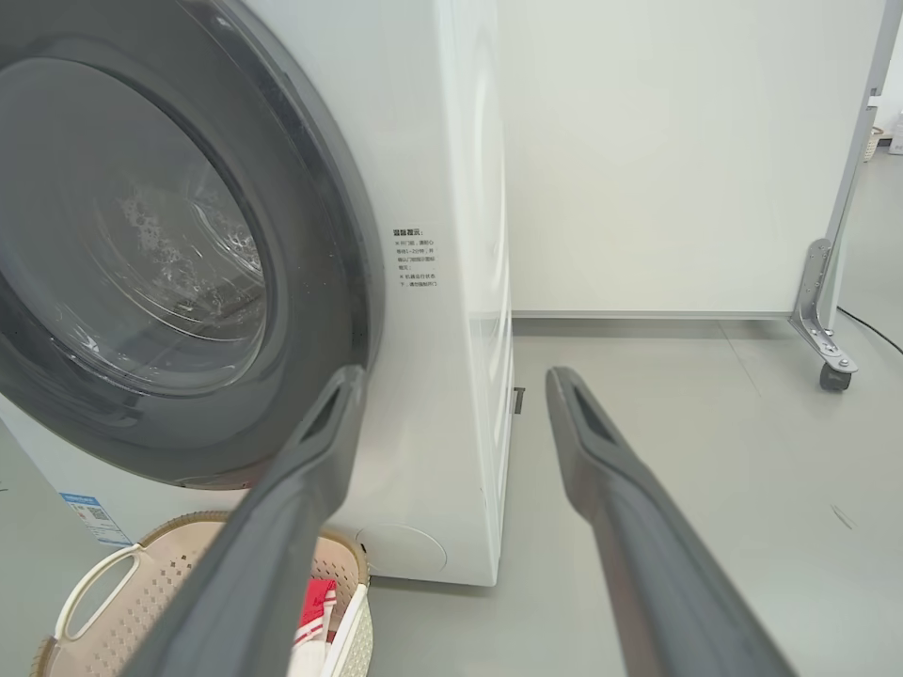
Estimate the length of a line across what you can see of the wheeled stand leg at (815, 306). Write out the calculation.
Physical size ≈ 24.7 cm
Opposite edges: (806, 260), (832, 391)
Size in pixels = sqrt((832 - 806)^2 + (391 - 260)^2) = 134 px
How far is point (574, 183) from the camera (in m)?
0.851
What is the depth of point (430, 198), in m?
0.304
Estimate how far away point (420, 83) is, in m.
0.270
